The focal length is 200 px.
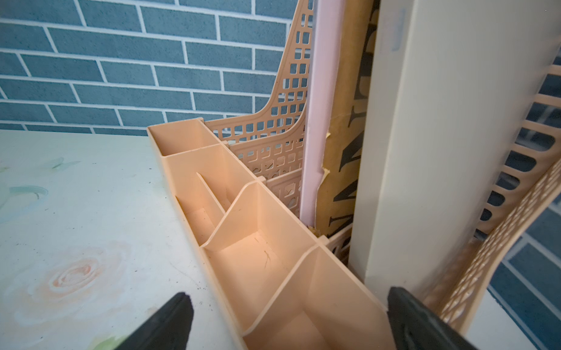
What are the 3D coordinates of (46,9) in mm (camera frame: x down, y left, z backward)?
(-249, 377, -337)

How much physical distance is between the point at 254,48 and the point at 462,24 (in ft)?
1.232

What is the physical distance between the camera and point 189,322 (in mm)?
92

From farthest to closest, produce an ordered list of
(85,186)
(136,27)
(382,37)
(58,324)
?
(136,27) → (85,186) → (58,324) → (382,37)

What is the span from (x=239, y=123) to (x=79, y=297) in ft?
0.848

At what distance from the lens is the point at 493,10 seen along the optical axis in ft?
0.340

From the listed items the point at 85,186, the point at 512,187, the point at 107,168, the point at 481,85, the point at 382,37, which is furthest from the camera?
the point at 107,168

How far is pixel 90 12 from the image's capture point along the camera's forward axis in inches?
13.58

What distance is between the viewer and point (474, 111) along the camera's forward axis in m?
0.130

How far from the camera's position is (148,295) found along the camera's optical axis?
18.8cm

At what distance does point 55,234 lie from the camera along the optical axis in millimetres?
231

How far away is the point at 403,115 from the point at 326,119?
42 millimetres

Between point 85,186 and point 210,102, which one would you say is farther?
point 210,102

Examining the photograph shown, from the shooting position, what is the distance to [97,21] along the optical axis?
0.352 metres

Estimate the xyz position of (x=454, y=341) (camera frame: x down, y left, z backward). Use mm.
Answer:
(47, -53, -61)

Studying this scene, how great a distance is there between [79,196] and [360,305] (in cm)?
36.2

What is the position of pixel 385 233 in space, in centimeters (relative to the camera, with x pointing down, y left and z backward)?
(3.1, -5.9, -11.4)

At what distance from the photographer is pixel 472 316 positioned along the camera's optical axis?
0.111 meters

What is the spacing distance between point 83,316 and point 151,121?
0.380 meters

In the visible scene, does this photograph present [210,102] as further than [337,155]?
Yes

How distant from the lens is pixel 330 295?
0.139m

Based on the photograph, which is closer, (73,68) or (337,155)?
(337,155)

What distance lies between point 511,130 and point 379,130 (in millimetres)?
211
